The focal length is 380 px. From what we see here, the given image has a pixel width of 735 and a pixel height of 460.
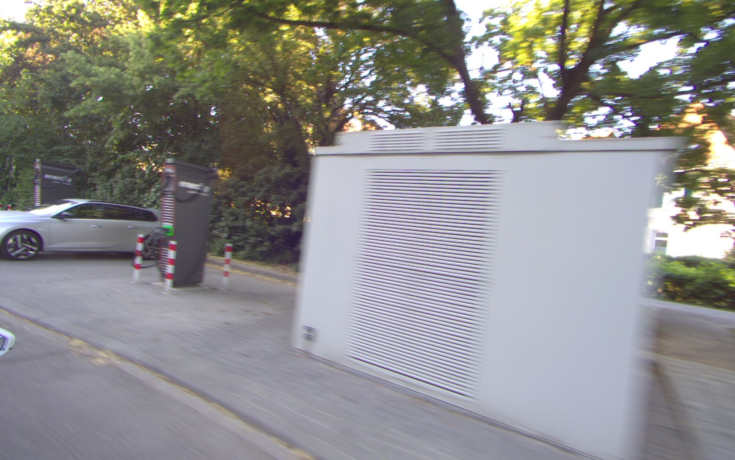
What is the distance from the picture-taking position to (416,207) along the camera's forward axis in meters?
3.72

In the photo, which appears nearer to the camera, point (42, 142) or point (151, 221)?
point (151, 221)

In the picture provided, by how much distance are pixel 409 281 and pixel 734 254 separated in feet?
81.7

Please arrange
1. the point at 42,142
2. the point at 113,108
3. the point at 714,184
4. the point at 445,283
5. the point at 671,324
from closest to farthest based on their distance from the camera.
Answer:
the point at 445,283, the point at 671,324, the point at 714,184, the point at 113,108, the point at 42,142

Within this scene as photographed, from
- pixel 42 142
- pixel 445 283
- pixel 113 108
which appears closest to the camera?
pixel 445 283

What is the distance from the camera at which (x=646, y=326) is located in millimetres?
2698

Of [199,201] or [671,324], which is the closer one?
[199,201]

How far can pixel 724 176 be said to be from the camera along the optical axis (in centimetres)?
1027

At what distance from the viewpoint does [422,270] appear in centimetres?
364

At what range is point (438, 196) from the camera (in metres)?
3.57

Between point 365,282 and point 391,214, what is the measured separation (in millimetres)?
747

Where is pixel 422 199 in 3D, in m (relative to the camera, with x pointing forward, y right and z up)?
(3.65, 0.51, 0.38)

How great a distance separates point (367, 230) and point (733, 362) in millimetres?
6591

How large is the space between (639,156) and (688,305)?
16.0 m

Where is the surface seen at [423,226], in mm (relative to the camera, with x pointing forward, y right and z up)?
(3665, 527, 132)

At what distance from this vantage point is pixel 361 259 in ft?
13.2

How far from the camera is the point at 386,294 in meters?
3.83

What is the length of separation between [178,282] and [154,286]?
0.52 m

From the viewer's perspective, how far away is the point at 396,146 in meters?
3.84

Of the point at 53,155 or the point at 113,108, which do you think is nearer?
the point at 113,108

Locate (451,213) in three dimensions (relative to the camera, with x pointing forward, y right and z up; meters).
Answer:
(3.51, 0.77, 0.24)

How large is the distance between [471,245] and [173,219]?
19.3ft

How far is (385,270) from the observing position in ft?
12.7
